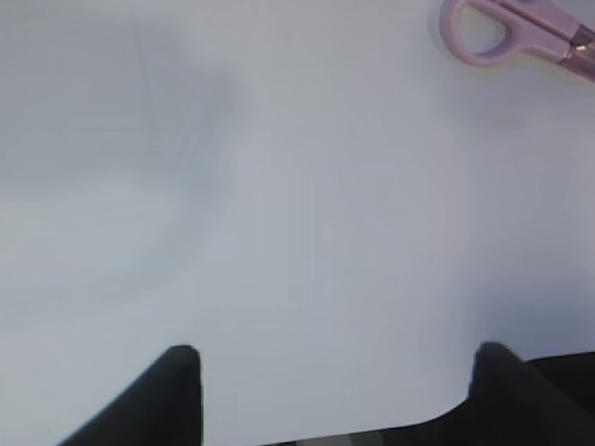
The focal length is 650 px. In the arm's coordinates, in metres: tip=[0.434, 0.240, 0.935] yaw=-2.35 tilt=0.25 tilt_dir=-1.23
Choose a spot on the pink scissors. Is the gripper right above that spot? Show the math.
Pink scissors: at (559, 39)
Where the gripper would land: (288, 243)
Gap right in the picture: about 0.118 m
Gap up in the picture: about 0.088 m
Picture right, in the arm's axes = (cos(yaw), sin(yaw)) = (cos(-2.35), sin(-2.35)) = (-0.703, -0.711)
Picture up, in the arm's axes = (-sin(yaw), cos(yaw)) = (0.711, -0.703)
Move = gap right * picture right + gap up * picture up = 0.118 * (-0.703, -0.711) + 0.088 * (0.711, -0.703) = (-0.020, -0.146) m
Goal = tip + move = (0.434, 0.240) + (-0.020, -0.146) = (0.414, 0.094) m
Length of the move = sqrt((-0.020)^2 + (-0.146)^2) = 0.147 m
Lined up (within 0.02 m)? 0.147 >= 0.02, so no
